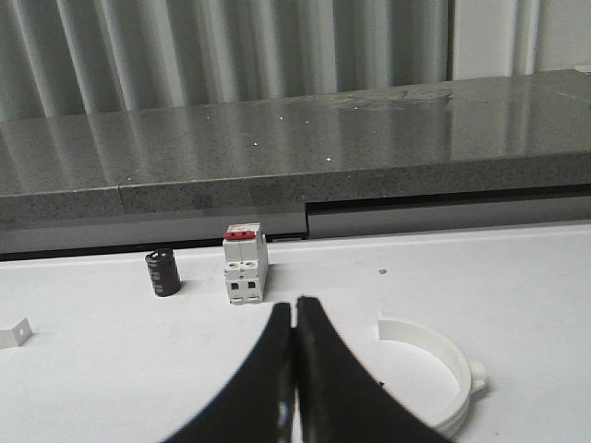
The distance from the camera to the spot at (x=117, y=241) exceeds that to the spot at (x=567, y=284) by 16.2 centimeters.
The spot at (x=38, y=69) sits 104.9 centimeters from the camera.
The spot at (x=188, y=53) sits 103.7 centimeters from the camera.
